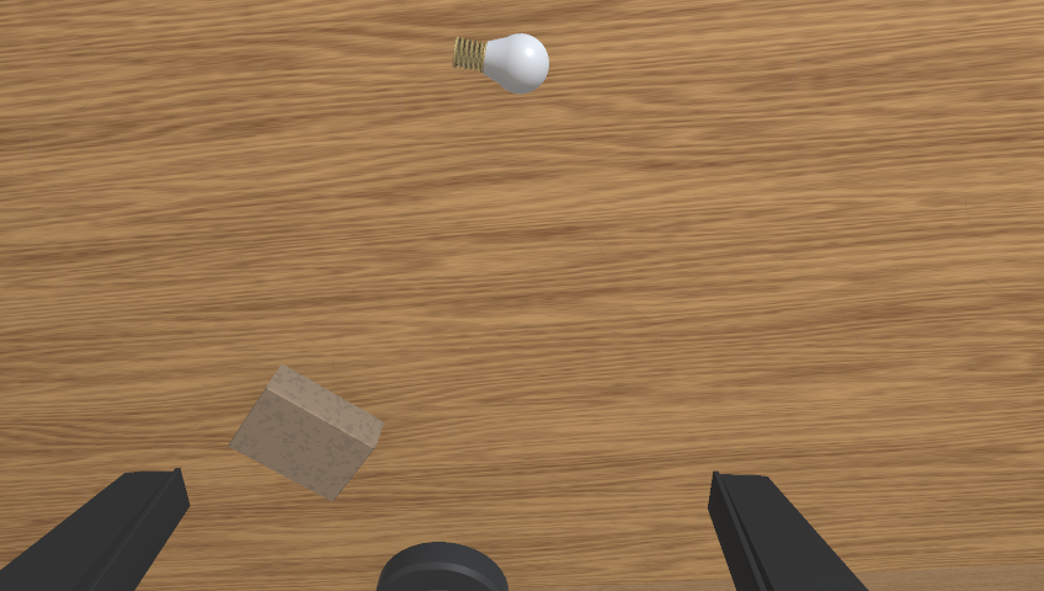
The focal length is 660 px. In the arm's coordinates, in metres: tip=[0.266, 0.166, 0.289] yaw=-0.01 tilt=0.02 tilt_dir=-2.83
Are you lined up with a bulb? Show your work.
Bulb: pixel (506, 60)
Where the gripper would land: (508, 149)
Offset right in the image ≈ 0.001 m
Offset up in the image ≈ 0.043 m
Image right, in the arm's axes = (cos(yaw), sin(yaw)) = (cos(-0.01), sin(-0.01)) = (1.000, -0.010)
Image up, in the arm's axes = (-sin(yaw), cos(yaw)) = (0.010, 1.000)
Move = offset right * image right + offset up * image up = 0.001 * (1.000, -0.010) + 0.043 * (0.010, 1.000) = (0.001, 0.043) m
Goal = tip + move = (0.266, 0.166) + (0.001, 0.043) = (0.267, 0.209) m
Distance to move = sqrt(0.001^2 + 0.043^2) = 0.043 m
Lined up (within 0.02 m)? 0.043 >= 0.02, so no
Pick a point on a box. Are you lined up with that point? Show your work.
Box: pixel (307, 434)
Where the gripper would land: (508, 149)
Offset right in the image ≈ -0.112 m
Offset up in the image ≈ -0.155 m
Image right, in the arm's axes = (cos(yaw), sin(yaw)) = (cos(-0.01), sin(-0.01)) = (1.000, -0.010)
Image up, in the arm's axes = (-sin(yaw), cos(yaw)) = (0.010, 1.000)
Move = offset right * image right + offset up * image up = -0.112 * (1.000, -0.010) + (-0.155) * (0.010, 1.000) = (-0.114, -0.154) m
Goal = tip + move = (0.266, 0.166) + (-0.114, -0.154) = (0.152, 0.012) m
Distance to move = sqrt((-0.114)^2 + (-0.154)^2) = 0.192 m
Lined up (within 0.02 m)? 0.192 >= 0.02, so no
